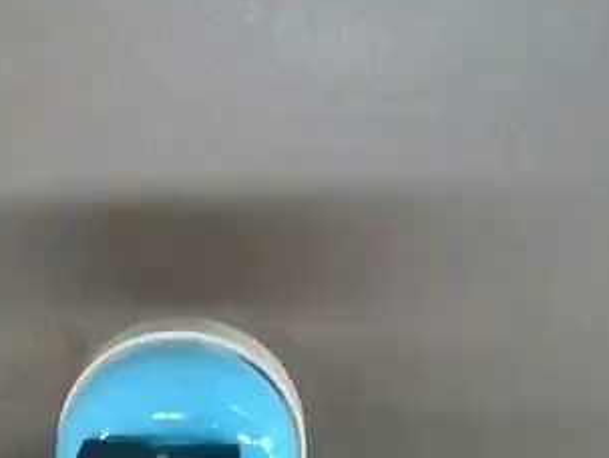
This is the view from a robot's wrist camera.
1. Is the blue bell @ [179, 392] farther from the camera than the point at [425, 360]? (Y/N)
N
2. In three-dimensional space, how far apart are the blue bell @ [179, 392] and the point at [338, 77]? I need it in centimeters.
That's roughly 8.3 centimeters.
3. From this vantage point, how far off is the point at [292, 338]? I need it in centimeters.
Somewhere near 19.7 centimeters.
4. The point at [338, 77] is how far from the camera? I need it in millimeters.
It's about 188 millimeters away.
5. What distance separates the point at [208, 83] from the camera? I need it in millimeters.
186 millimeters from the camera.
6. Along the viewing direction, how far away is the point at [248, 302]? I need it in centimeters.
That's 19.4 centimeters.
